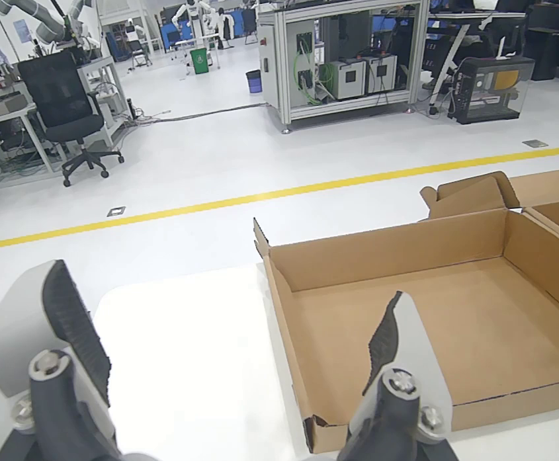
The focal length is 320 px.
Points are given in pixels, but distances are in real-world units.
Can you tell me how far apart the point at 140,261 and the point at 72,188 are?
5.110 feet

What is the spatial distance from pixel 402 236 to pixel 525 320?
0.159 m

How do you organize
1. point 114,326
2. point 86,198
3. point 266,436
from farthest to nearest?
point 86,198 → point 114,326 → point 266,436

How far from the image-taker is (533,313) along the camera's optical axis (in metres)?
0.374

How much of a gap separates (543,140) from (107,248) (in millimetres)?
3172

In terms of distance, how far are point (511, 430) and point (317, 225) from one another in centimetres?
163.4

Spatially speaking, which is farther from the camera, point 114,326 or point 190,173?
point 190,173

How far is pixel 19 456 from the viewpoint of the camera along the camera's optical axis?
0.059m

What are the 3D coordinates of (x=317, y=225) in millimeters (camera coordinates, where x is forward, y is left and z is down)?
(1889, -215, -22)

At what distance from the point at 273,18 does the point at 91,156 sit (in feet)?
6.538

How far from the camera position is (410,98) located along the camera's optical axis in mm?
3322

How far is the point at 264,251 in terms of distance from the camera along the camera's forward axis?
1.404ft

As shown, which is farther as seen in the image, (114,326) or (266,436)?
(114,326)

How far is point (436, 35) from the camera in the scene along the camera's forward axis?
10.786 feet

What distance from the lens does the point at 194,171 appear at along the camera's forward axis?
8.745 ft

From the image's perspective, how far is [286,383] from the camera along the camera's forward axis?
0.324 m

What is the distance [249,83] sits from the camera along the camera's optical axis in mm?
4436

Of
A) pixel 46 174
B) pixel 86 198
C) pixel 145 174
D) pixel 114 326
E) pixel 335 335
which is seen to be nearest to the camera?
pixel 335 335

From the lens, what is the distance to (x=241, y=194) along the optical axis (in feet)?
7.457

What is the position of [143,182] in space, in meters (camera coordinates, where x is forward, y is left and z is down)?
(2.605, 1.142, -0.418)

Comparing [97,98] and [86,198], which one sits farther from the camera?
[97,98]

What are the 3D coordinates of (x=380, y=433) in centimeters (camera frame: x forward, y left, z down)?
(6.8, -2.3, 4.5)

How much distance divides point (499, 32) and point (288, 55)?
1.799m
